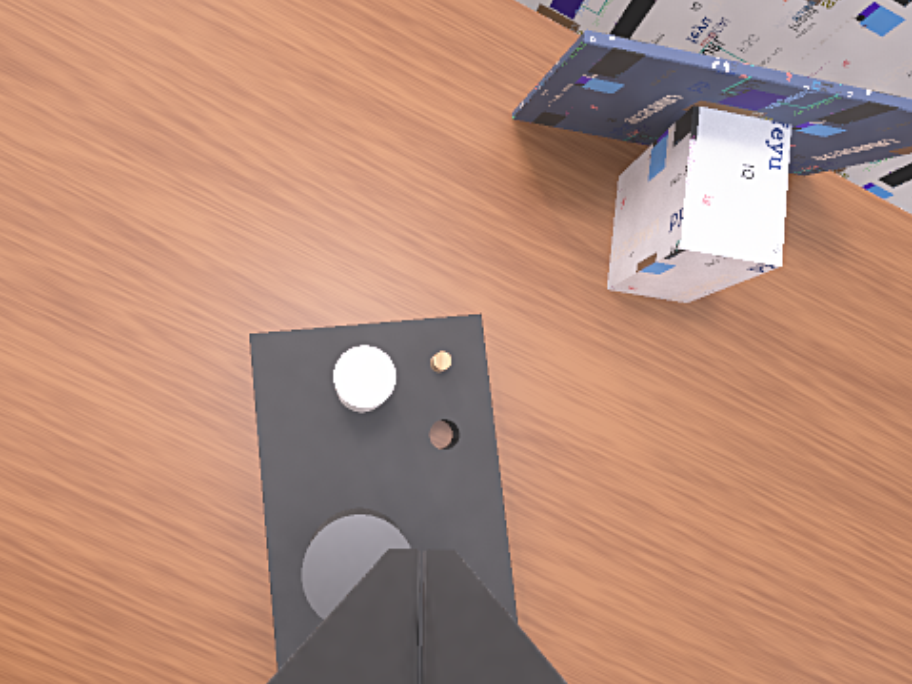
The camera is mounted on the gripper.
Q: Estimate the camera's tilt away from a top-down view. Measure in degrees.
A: 14 deg.
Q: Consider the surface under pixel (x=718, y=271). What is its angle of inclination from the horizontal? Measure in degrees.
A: 90 deg.
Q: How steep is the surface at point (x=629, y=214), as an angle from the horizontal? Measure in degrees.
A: 90 deg.
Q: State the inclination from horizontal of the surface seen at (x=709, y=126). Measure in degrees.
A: 0 deg.
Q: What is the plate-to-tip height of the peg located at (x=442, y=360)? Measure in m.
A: 0.012 metres.
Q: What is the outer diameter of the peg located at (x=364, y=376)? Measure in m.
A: 0.024 metres.
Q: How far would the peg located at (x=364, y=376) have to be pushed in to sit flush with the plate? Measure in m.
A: 0.051 metres.
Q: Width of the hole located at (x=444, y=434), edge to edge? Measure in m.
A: 0.014 metres.
